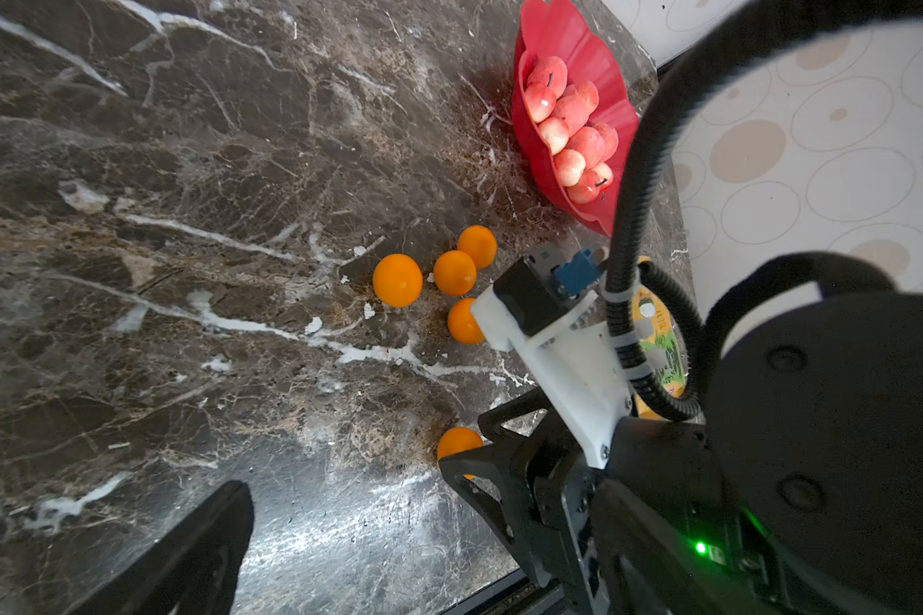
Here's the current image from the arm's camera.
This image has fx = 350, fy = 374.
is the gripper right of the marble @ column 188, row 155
Yes.
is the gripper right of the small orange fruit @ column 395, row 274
Yes.
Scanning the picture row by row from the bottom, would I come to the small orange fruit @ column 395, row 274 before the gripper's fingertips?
No.
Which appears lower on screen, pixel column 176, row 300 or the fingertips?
The fingertips.
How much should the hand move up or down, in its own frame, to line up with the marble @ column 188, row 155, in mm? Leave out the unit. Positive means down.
-70
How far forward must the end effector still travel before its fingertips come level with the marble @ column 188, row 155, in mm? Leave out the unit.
138
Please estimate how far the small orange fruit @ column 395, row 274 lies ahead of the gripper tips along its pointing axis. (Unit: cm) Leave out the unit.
14.3
